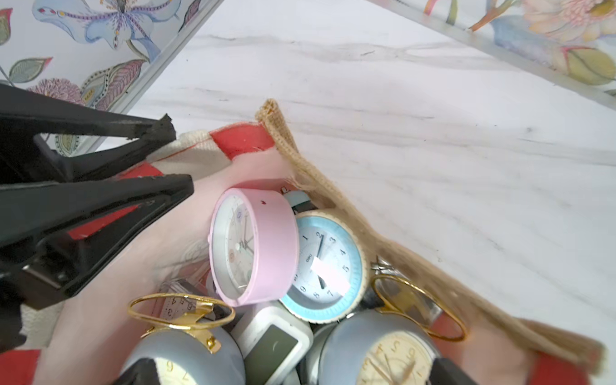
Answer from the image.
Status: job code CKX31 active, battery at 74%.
Taking 9 centimetres as the threshold, is the surface at <109, 239> beyond it from the camera? Reply YES or NO.
YES
The surface at <132, 137> — depth? Roughly is fine.
15 centimetres.
Please give distance of the surface at <230, 86> from the pink clock at <258, 241>. Roughly is fine.
Best guess: 34 centimetres.
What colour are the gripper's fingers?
The gripper's fingers are black.
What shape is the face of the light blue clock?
The face of the light blue clock is round.
how far away is the pink clock at <258, 241> from the camera in this shot
Roughly is fine.
Close to 20 centimetres.
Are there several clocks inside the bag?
Yes, there are.
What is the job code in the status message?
The job code is CKX31.
